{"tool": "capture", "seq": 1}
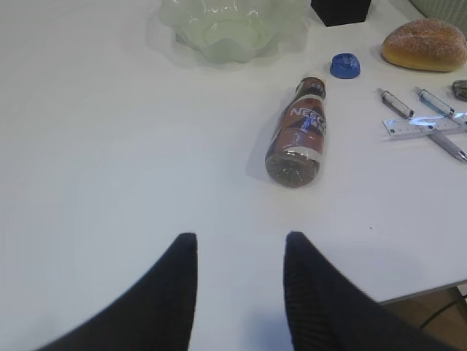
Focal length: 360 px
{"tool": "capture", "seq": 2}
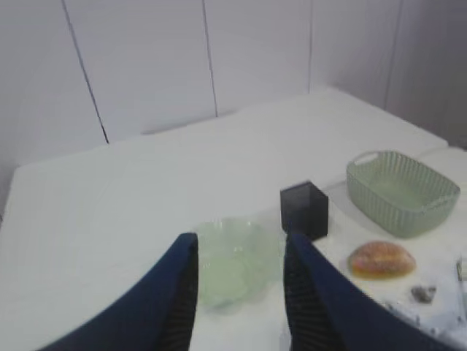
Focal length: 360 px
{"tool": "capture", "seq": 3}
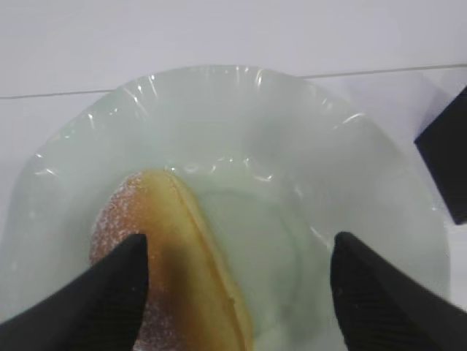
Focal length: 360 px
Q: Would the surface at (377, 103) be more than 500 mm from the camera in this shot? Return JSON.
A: {"estimate": false}
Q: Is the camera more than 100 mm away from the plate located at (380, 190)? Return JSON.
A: {"estimate": true}
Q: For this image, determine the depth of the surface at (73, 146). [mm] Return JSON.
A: {"estimate_mm": 193}
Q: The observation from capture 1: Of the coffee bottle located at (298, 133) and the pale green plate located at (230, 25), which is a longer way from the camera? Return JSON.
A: {"estimate": "pale green plate"}
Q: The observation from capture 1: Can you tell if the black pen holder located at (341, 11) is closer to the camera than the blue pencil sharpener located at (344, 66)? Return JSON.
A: {"estimate": false}
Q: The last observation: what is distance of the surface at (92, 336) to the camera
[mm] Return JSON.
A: {"estimate_mm": 76}
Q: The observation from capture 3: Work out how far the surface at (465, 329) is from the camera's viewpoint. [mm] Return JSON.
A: {"estimate_mm": 68}
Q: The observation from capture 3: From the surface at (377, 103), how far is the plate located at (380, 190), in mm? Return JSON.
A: {"estimate_mm": 115}
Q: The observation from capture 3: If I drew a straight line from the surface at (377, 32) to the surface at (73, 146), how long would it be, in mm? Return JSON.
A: {"estimate_mm": 292}
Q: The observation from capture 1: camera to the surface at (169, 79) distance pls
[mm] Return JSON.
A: {"estimate_mm": 509}
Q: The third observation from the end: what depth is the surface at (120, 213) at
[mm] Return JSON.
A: {"estimate_mm": 378}
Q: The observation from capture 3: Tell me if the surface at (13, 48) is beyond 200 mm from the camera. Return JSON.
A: {"estimate": true}
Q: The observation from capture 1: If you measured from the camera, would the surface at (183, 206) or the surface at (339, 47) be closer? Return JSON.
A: {"estimate": "surface at (183, 206)"}
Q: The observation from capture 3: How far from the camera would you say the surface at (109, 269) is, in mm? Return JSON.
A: {"estimate_mm": 92}
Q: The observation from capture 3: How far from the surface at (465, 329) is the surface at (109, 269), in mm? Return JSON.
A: {"estimate_mm": 79}
